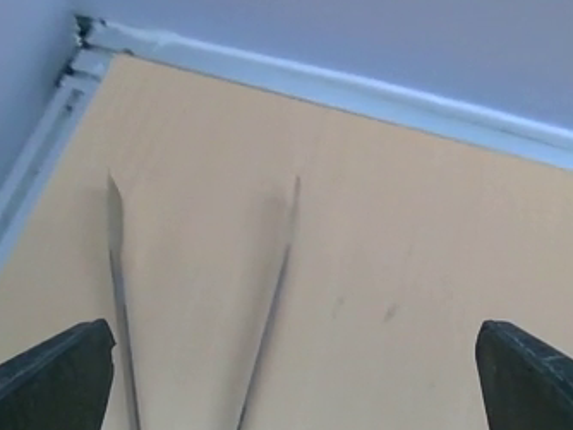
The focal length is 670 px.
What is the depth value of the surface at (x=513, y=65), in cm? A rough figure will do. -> 50
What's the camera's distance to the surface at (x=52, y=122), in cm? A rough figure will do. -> 53
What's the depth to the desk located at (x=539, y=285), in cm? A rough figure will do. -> 46
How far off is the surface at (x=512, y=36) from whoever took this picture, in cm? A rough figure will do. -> 47
